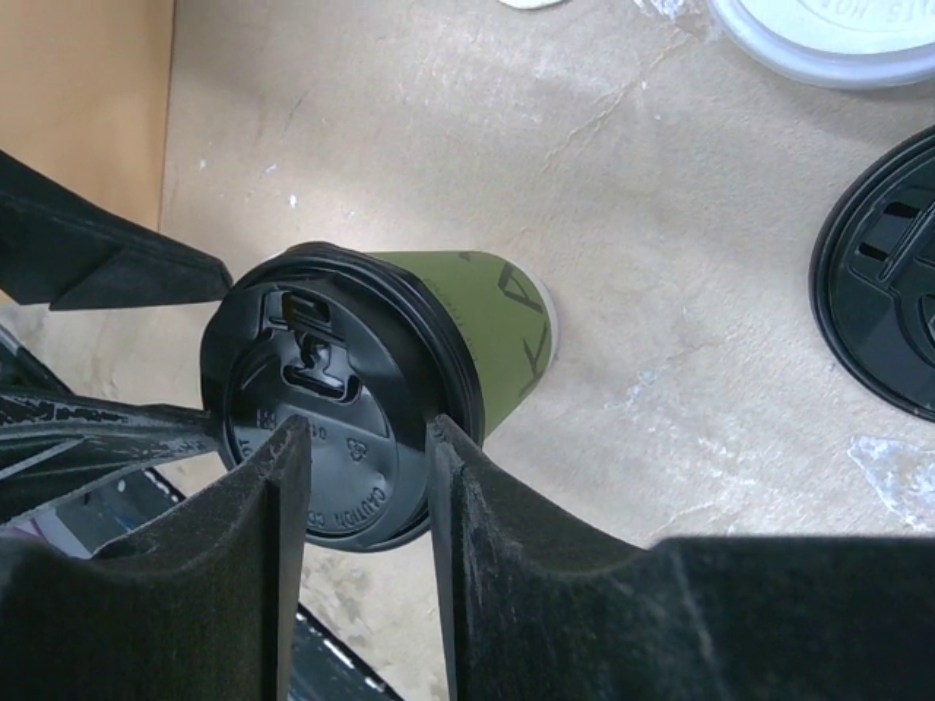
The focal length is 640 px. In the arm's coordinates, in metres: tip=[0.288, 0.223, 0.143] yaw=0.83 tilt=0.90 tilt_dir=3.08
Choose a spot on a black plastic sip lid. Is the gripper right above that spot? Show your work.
Black plastic sip lid: at (897, 251)
Going straight down, the gripper lands at: (396, 413)
Offset right in the picture ≈ 0.094 m
Offset up in the picture ≈ 0.039 m
Picture right, in the arm's axes = (cos(yaw), sin(yaw)) = (cos(0.83), sin(0.83)) = (0.675, 0.738)
Picture up, in the arm's axes = (-sin(yaw), cos(yaw)) = (-0.738, 0.675)
Move = offset right * picture right + offset up * picture up = 0.094 * (0.675, 0.738) + 0.039 * (-0.738, 0.675) = (0.035, 0.096) m
New position = tip + move = (0.288, 0.223) + (0.035, 0.096) = (0.323, 0.319) m
Distance to move = sqrt(0.035^2 + 0.096^2) = 0.102 m
Lined up (within 0.02 m)? 0.102 >= 0.02, so no
